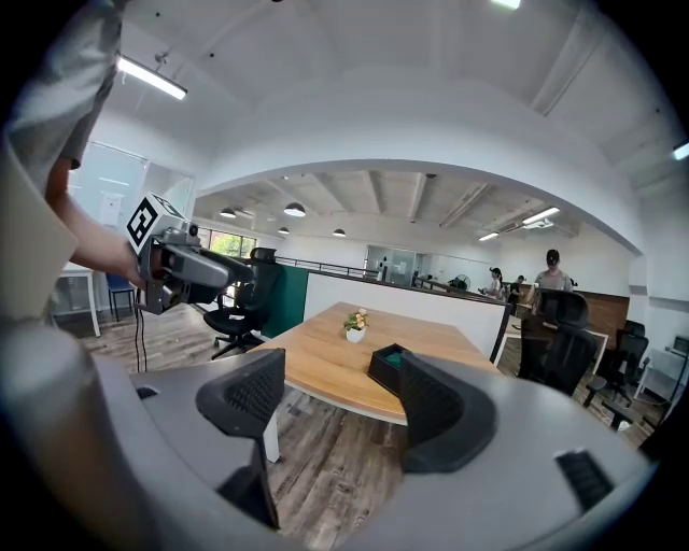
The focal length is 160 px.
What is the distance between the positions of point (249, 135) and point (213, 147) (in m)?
1.16

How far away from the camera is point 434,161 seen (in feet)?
4.15

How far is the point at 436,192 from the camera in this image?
13.241 feet

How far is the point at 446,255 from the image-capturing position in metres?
5.67

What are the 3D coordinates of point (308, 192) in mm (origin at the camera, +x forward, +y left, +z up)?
(4987, 1247, 2598)

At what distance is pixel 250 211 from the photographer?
18.160 feet

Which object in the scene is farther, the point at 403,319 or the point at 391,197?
the point at 391,197

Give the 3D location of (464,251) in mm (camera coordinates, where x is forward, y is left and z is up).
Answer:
(5453, -4532, 760)

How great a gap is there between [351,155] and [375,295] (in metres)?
1.43

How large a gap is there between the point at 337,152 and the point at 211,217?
224.52 inches

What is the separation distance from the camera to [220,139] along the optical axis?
7.073 feet

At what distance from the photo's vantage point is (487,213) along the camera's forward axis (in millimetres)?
4093

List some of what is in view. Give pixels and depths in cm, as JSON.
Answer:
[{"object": "box", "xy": [387, 366], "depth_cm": 44.3}]

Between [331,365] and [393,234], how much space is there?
6.16 metres

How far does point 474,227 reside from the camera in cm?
522.6

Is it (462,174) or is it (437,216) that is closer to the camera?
(462,174)

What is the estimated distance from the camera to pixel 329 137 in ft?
5.09
